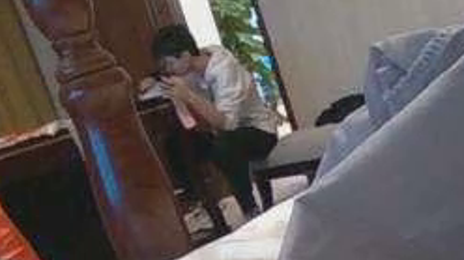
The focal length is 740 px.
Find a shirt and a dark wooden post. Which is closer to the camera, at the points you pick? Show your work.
Shirt: at (229, 83), depth ≈ 385.6 cm
Dark wooden post: at (137, 204), depth ≈ 92.2 cm
Compare the depths: 92.2 < 385.6
Closer: dark wooden post
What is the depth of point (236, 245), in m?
0.679
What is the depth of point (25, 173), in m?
3.151
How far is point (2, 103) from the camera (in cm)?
519.4
